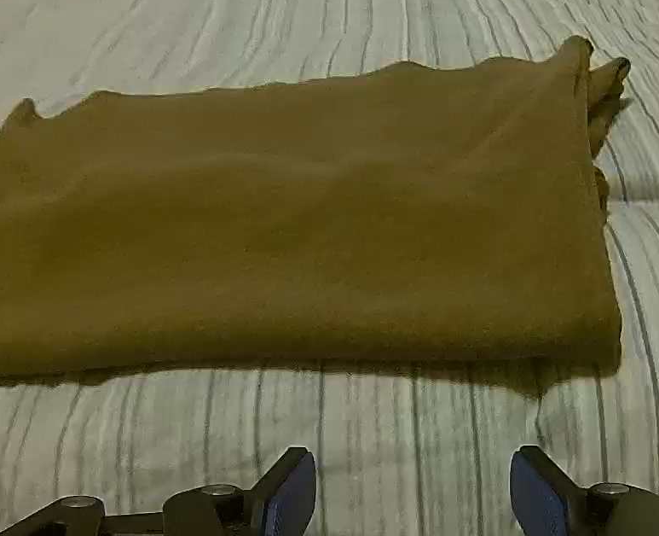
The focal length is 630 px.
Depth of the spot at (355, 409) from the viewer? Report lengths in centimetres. 21.6 cm
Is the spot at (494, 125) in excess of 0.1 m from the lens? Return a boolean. True
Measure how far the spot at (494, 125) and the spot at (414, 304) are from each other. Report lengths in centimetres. 11.5 cm
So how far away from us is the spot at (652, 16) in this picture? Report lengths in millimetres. 444 mm
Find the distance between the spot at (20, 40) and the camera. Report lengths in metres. 0.789 m
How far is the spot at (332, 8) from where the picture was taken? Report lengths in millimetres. 571 mm
